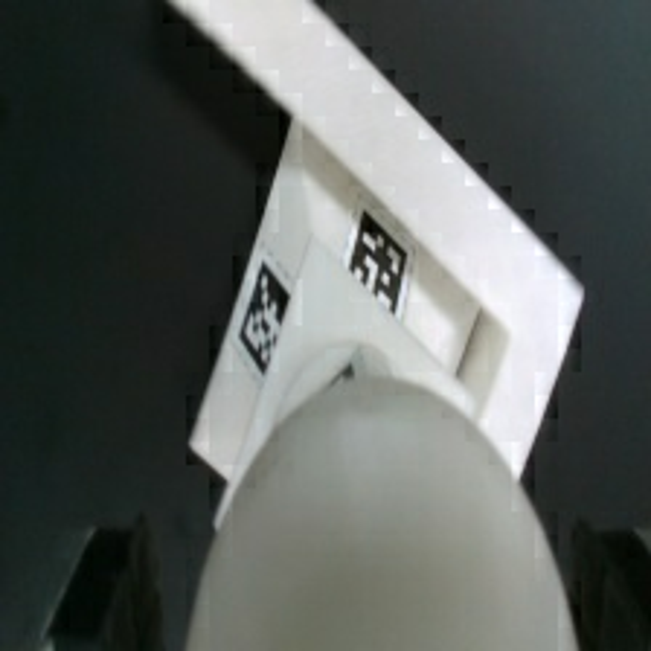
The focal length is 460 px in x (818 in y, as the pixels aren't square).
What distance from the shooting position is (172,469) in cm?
19.6

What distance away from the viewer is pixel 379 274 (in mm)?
176

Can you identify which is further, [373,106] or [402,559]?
[373,106]

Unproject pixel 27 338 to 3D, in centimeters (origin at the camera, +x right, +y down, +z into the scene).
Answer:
(-12.3, 0.4, 18.7)

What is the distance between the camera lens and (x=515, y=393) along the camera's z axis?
170 millimetres

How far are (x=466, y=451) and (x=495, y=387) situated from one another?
9.9cm

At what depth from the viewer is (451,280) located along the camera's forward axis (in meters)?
0.183

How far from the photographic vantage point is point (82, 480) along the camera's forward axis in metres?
0.194

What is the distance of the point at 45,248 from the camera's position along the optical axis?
184mm

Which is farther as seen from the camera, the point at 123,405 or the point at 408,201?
the point at 123,405

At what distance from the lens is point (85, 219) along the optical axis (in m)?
0.184

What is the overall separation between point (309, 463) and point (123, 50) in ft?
0.479

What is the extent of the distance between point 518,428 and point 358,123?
0.285 ft

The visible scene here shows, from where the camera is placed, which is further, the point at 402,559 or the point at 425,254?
the point at 425,254

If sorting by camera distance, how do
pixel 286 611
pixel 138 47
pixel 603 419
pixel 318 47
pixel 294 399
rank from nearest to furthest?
pixel 286 611
pixel 294 399
pixel 318 47
pixel 138 47
pixel 603 419

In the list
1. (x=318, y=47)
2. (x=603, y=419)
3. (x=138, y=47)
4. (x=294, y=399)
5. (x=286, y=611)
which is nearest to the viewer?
(x=286, y=611)

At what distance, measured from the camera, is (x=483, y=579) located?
72mm

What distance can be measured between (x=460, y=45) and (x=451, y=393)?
0.091 metres

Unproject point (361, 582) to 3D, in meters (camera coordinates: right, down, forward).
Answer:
(0.005, 0.023, 0.071)

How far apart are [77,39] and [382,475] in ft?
0.539

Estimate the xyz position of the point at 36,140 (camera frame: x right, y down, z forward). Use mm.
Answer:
(-115, -39, 180)

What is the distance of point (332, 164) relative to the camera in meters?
0.175
